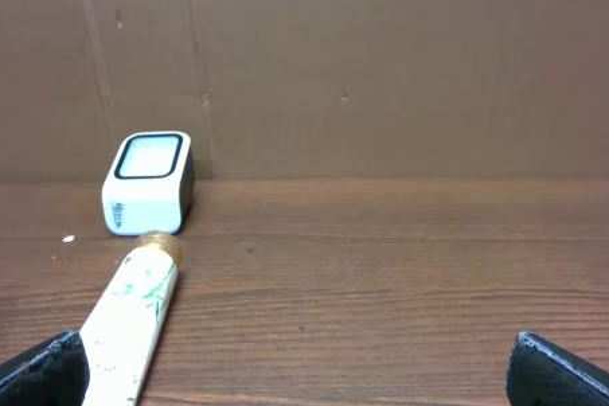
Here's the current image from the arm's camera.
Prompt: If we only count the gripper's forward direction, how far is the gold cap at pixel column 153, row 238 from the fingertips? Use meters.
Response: 0.30

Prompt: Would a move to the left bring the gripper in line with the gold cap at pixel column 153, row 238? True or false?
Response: True.

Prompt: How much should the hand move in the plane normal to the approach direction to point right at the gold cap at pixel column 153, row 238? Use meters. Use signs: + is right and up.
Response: -0.14, -0.14

